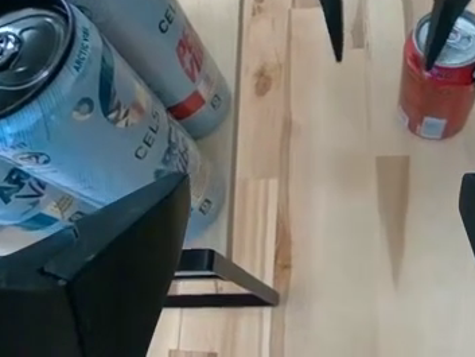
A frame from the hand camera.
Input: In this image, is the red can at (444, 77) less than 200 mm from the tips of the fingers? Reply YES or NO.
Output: NO
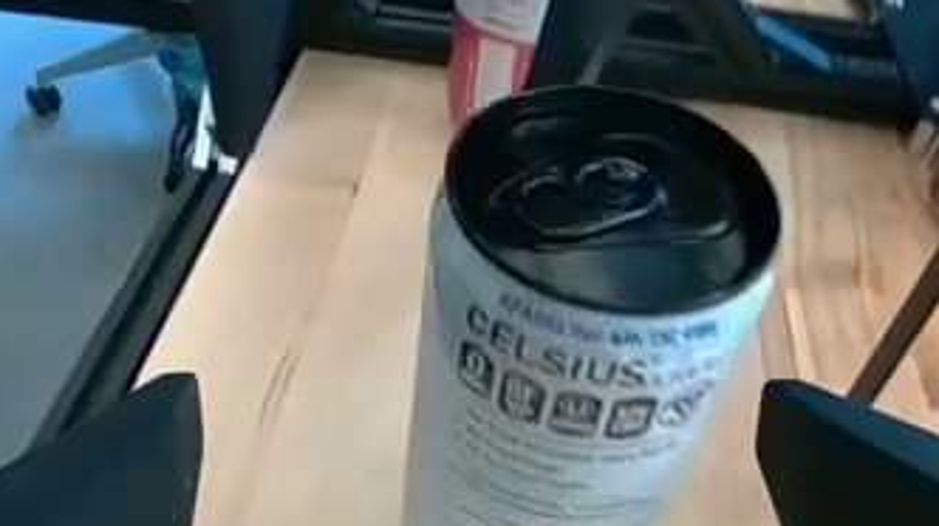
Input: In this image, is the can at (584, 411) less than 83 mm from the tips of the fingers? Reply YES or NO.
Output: YES
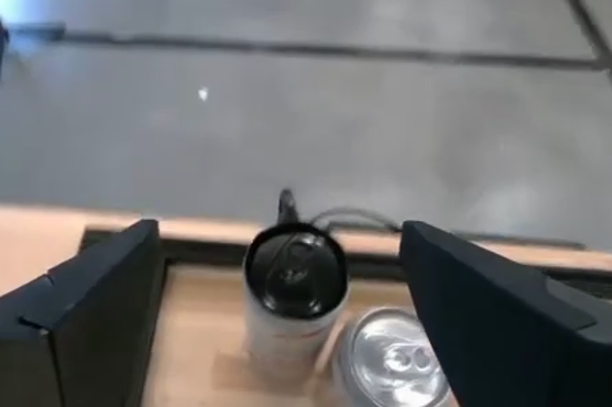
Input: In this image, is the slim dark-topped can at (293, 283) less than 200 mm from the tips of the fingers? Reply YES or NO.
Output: YES
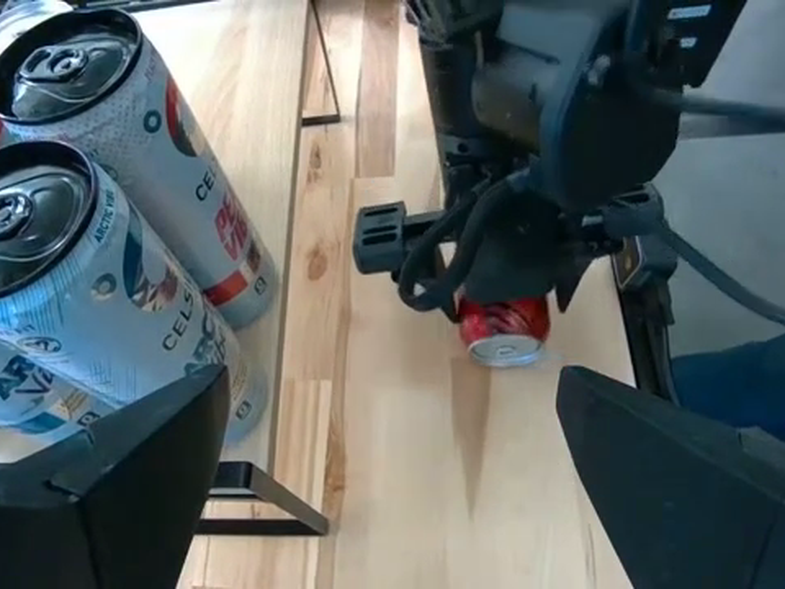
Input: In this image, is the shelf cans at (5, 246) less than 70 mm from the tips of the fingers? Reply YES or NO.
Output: NO
